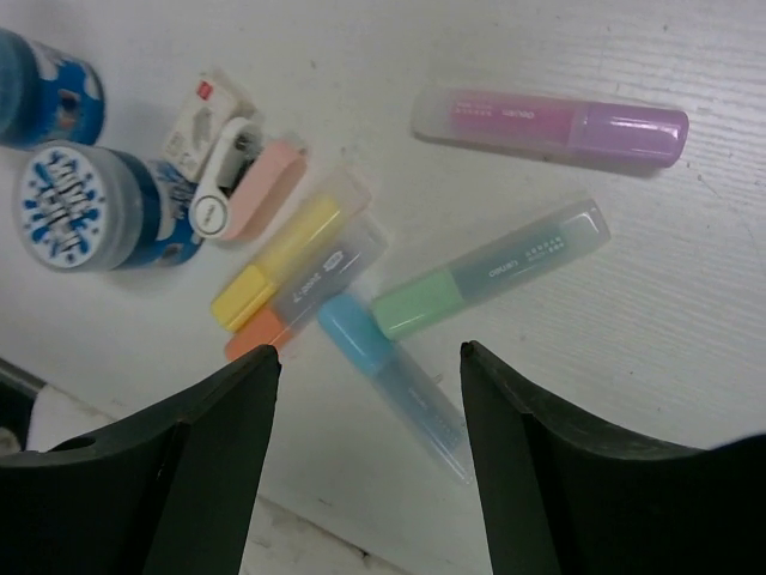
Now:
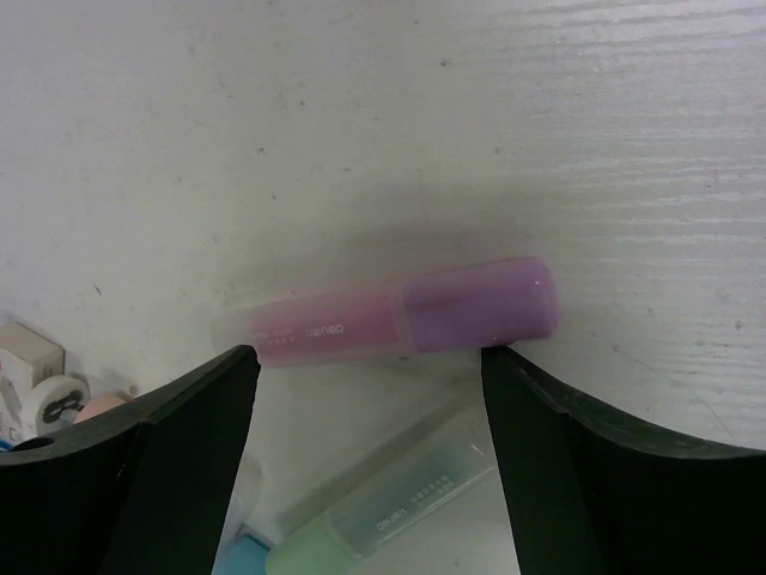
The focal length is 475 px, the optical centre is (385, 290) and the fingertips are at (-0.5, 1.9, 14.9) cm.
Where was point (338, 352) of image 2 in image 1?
[515, 136]
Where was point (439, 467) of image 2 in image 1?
[557, 231]
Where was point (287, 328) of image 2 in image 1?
[489, 105]
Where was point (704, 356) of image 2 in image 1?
[757, 193]
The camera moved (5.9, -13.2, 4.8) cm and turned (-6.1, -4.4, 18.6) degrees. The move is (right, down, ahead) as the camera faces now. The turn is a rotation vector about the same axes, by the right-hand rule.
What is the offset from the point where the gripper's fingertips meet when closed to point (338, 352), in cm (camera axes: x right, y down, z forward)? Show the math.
Match in image 1: (515, 136)
Lens distortion: small
With the camera's turn undone = (515, 136) rotated by (6.1, 4.4, -18.6) degrees = (493, 32)
Disparity in y = 32 − 352 = -320 px
Pixels from centre = 32 − 290 = -258 px
Depth = (focal length × move down − pixels from centre × move ahead) / disparity = (475 × (-13.2) − (-258) × 4.8) / (-320) = (-6270 − (-1238.4)) / (-320) = -5031.6 / (-320) = 15.7 cm
Right of the camera = (x − centre x) × depth / focal length = (338 − 385) × 15.7 / 475 = -1.6 cm
Down from the camera = (y − centre y) × depth / focal length = (352 − 290) × 15.7 / 475 = 2.0 cm
Offset = (right, down, depth) − fingertips = (-1.6, 2.0, 15.7) − (-0.5, 1.9, 14.9) = (-1.1, 0.1, 0.8) cm
Between the fingers? yes
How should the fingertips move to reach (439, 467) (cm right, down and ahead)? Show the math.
Match in image 1: (557, 231)
Lens distortion: small
With the camera's turn undone = (557, 231) rotated by (6.1, 4.4, -18.6) degrees = (566, 116)
Disparity in y = 116 − 467 = -351 px
Pixels from centre = 116 − 290 = -174 px
Depth = (focal length × move down − pixels from centre × move ahead) / disparity = (475 × (-13.2) − (-174) × 4.8) / (-351) = (-6270 − (-835.2)) / (-351) = -5434.8 / (-351) = 15.5 cm
Right of the camera = (x − centre x) × depth / focal length = (439 − 385) × 15.5 / 475 = 1.8 cm
Down from the camera = (y − centre y) × depth / focal length = (467 − 290) × 15.5 / 475 = 5.8 cm
Offset = (right, down, depth) − fingertips = (1.8, 5.8, 15.5) − (-0.5, 1.9, 14.9) = (2.3, 3.9, 0.6) cm
Between the fingers? no
